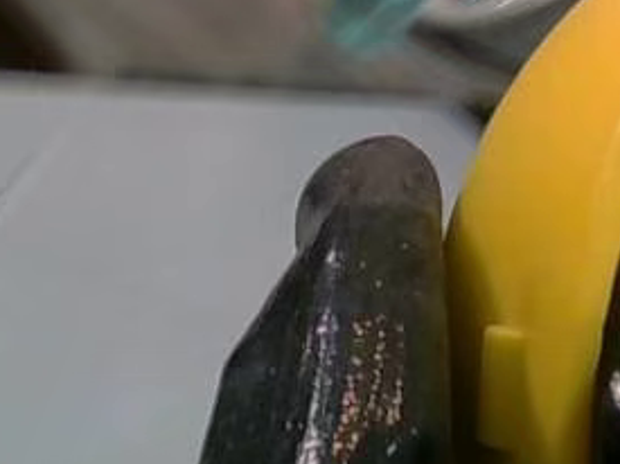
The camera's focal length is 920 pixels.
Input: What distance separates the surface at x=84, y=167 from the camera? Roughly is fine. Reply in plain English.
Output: The depth at the surface at x=84, y=167 is 36 cm.
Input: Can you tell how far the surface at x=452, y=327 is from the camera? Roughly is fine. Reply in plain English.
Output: By my estimate, the surface at x=452, y=327 is 7 cm from the camera.
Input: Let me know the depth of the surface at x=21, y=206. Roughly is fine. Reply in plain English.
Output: Relative to the camera, the surface at x=21, y=206 sits at a depth of 32 cm.
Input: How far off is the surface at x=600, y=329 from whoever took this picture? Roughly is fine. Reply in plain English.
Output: Looking through the camera, the surface at x=600, y=329 is about 6 cm away.
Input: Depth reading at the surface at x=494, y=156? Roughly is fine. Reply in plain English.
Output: In camera coordinates, the surface at x=494, y=156 has a depth of 8 cm.
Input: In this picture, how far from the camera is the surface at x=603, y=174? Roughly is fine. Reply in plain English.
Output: By my estimate, the surface at x=603, y=174 is 6 cm from the camera.
